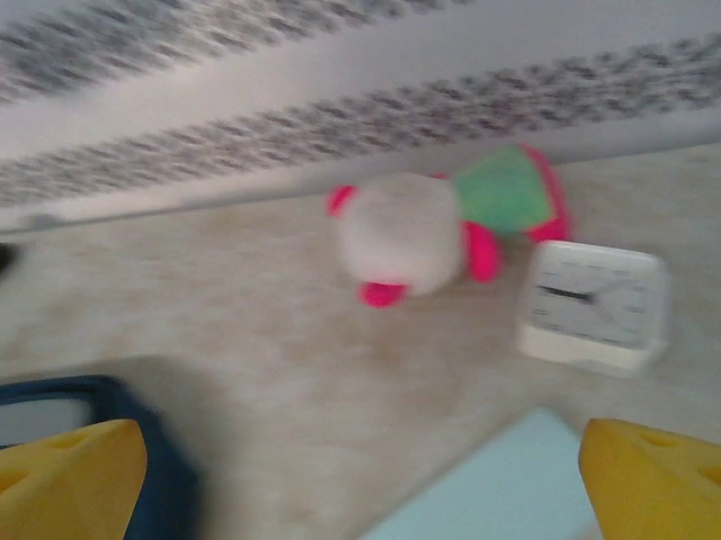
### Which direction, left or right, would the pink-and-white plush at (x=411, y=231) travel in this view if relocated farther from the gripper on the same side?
Right.

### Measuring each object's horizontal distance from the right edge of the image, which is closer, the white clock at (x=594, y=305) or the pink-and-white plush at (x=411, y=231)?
The white clock.

